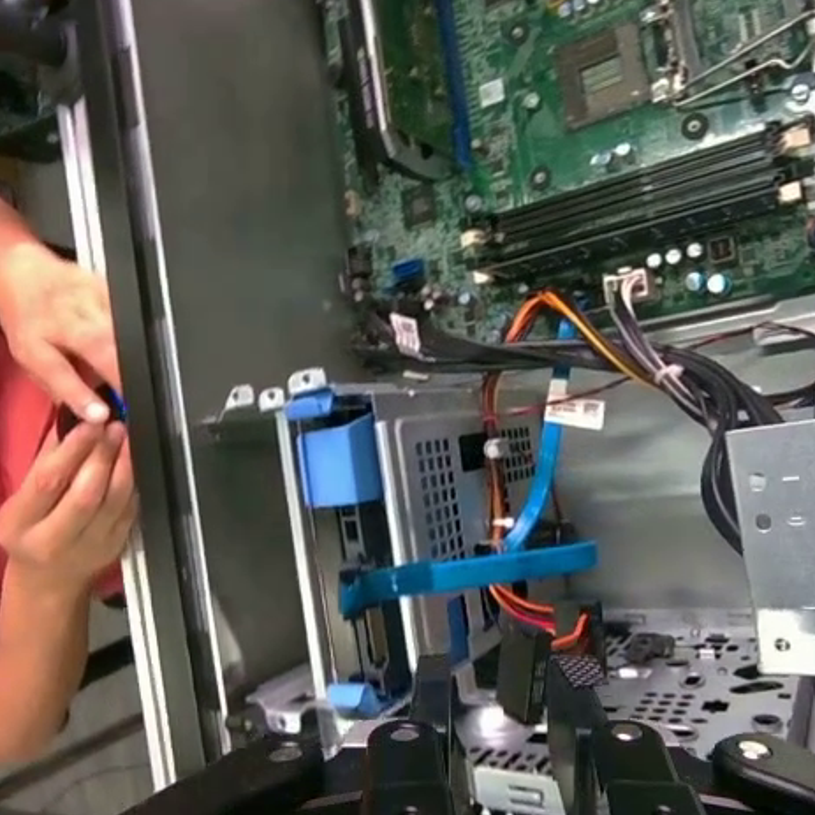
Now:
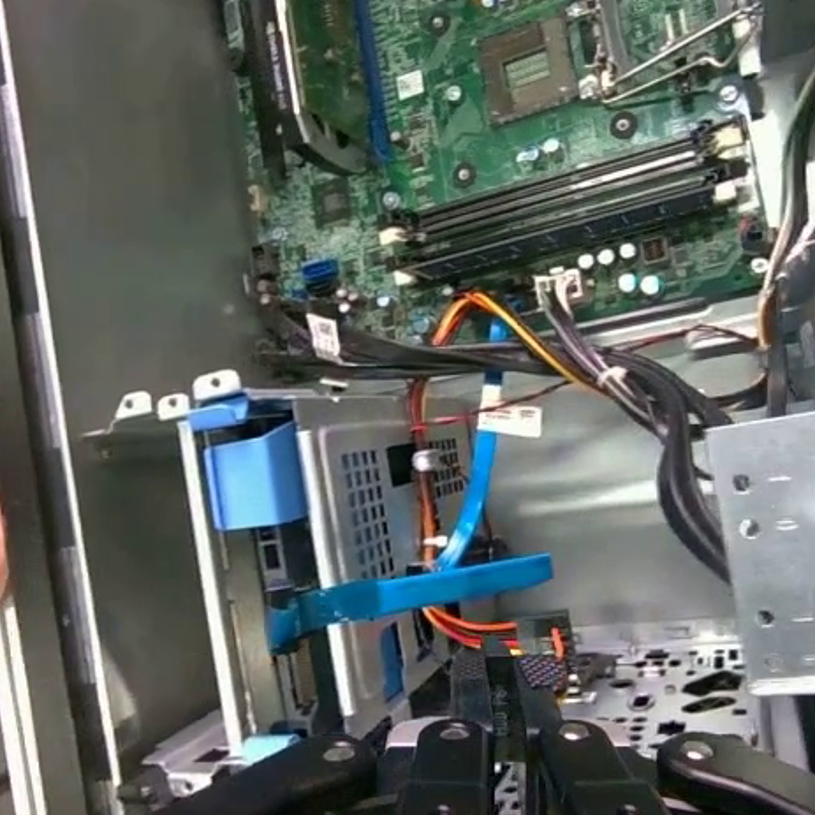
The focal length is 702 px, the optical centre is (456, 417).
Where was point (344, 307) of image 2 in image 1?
[428, 304]
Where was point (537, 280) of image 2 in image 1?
[606, 280]
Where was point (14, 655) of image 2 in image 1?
[146, 604]
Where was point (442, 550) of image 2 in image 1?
[509, 531]
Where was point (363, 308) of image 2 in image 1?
[446, 305]
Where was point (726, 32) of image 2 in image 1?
[800, 30]
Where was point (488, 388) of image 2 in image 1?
[555, 382]
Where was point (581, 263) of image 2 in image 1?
[650, 262]
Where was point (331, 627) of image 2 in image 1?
[402, 597]
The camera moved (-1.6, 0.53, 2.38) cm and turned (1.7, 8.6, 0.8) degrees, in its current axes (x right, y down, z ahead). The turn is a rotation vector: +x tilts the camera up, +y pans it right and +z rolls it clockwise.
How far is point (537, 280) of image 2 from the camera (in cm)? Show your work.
Match in image 1: (606, 280)
Lens distortion: small
With the camera's turn undone = (606, 280) rotated by (-1.7, -8.6, -0.8) degrees = (496, 303)
Disparity in x = 496 - 537 = -41 px
Pixels from centre = 496 - 456 = 40 px
Depth = (focal length × move right - pixels from centre × move ahead) / disparity = (702 × (-1.6) - 40 × 2.38) / (-41) = (-1123.2 - 95.2) / (-41) = -1218.4 / (-41) = 29.7 cm
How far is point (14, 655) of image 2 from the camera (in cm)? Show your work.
Match in image 1: (146, 604)
Lens distortion: small
With the camera's turn undone = (146, 604) rotated by (-1.7, -8.6, -0.8) degrees = (10, 649)
Disparity in y = 649 - 655 = -6 px, too small to triangulate
Depth ≈ 48.9 cm
